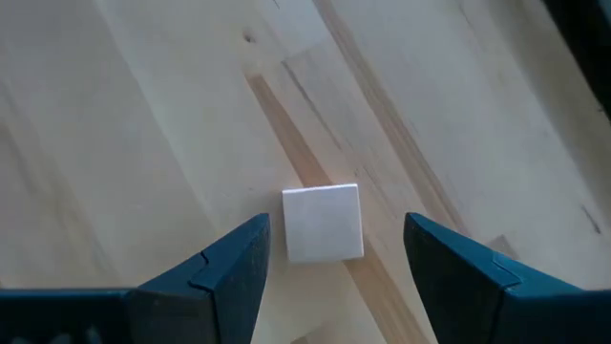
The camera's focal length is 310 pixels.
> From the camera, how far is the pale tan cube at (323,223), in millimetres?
The pale tan cube at (323,223) sits 133mm from the camera.
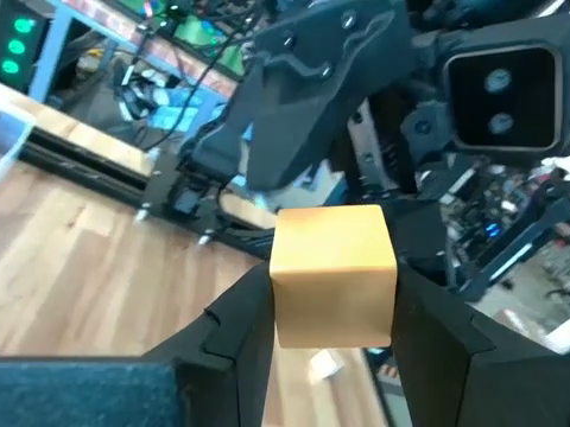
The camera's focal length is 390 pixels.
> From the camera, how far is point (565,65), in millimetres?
Point (565,65) sits 140mm from the camera.
